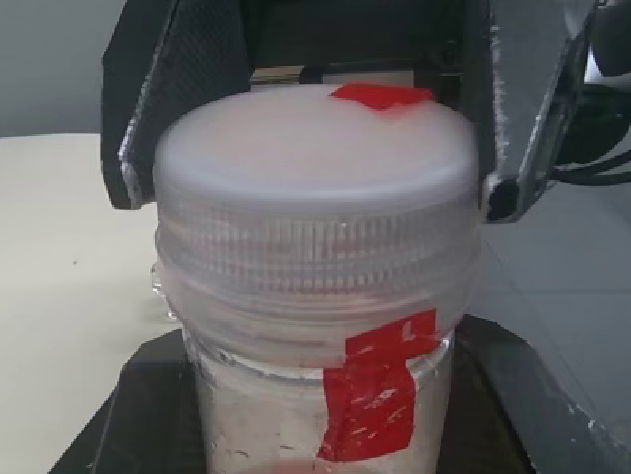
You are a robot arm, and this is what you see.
Quick one: depth of point column 124, row 141? Tell me briefly. -> Estimated at 7.1 centimetres.
At what distance from the camera does point column 223, row 340 appear? Tell me briefly. -> Roughly 6.4 centimetres from the viewpoint.
How far back from the lens is point column 162, row 184? Tell me briefly. -> Approximately 6.4 centimetres.
the depth at point column 182, row 452? Answer in a sentence. -> I'd say 6.3 centimetres.
